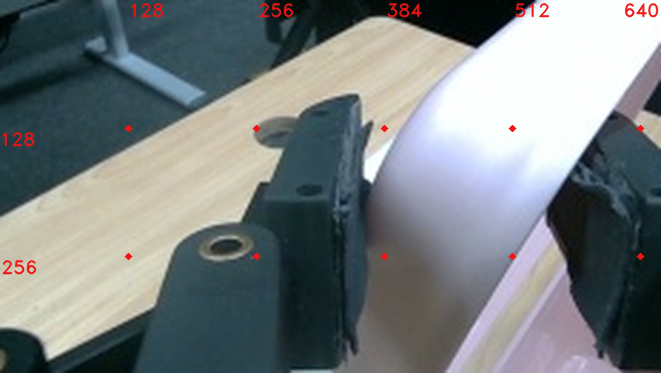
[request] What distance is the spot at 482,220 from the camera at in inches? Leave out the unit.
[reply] 3.3
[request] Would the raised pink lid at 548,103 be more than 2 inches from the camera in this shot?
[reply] yes
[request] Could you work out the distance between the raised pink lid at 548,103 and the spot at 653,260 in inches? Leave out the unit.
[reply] 1.0
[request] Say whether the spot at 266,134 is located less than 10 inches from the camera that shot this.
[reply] no
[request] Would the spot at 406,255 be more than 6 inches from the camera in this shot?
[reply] no
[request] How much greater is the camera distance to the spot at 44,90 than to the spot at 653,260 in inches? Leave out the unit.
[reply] 68.3
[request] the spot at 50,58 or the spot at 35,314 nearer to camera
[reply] spot at 35,314
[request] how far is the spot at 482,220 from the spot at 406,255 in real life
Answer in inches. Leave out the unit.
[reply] 0.5
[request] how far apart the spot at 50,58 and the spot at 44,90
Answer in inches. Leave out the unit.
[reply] 7.1
